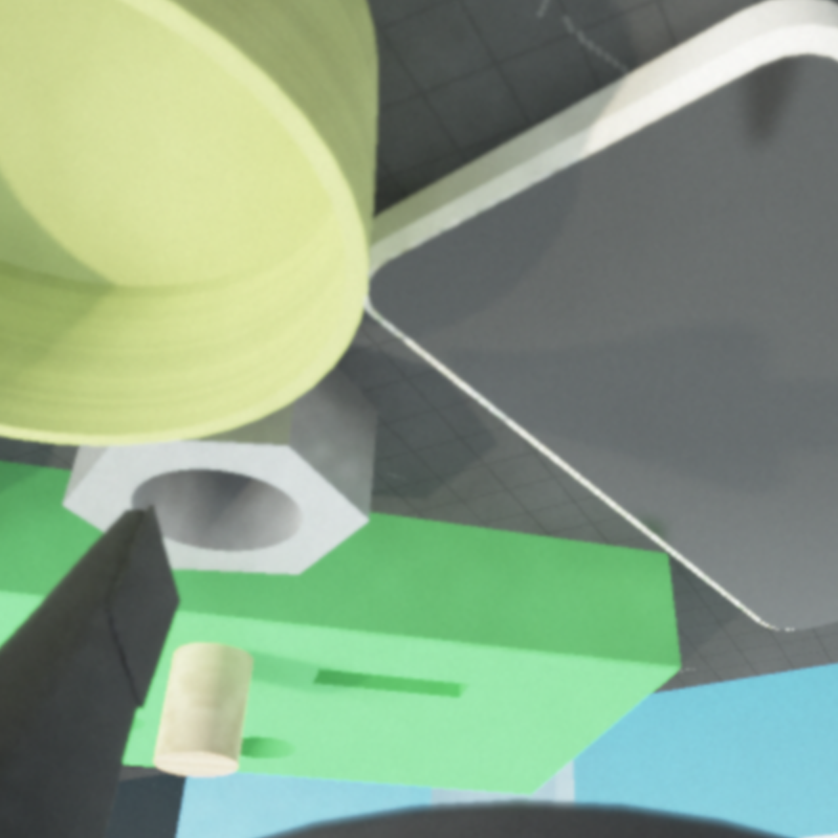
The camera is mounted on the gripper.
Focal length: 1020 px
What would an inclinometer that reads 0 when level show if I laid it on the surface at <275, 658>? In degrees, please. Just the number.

0

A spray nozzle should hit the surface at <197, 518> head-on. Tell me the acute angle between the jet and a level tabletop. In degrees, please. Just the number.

0

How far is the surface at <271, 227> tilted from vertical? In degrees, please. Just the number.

90

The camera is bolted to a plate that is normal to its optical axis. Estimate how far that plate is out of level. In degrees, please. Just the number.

56

